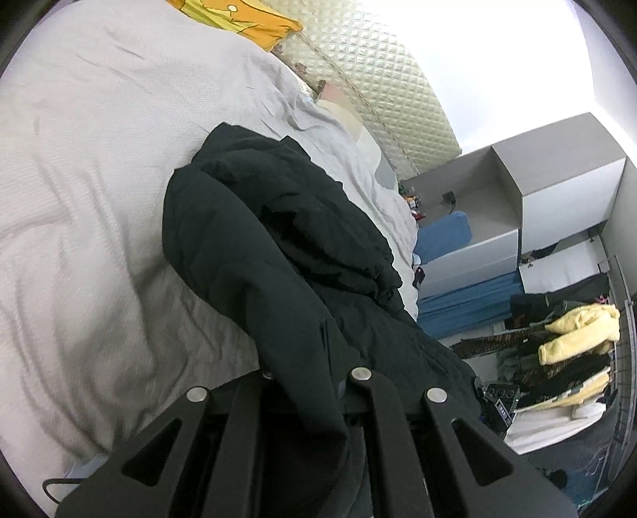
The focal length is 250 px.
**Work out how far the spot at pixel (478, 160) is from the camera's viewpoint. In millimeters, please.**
1262

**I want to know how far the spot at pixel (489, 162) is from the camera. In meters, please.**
1.250

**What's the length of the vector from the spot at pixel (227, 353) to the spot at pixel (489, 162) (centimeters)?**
178.8

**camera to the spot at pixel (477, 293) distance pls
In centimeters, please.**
181.9

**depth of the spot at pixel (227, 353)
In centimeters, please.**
31.6

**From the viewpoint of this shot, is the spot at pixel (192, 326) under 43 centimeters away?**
yes

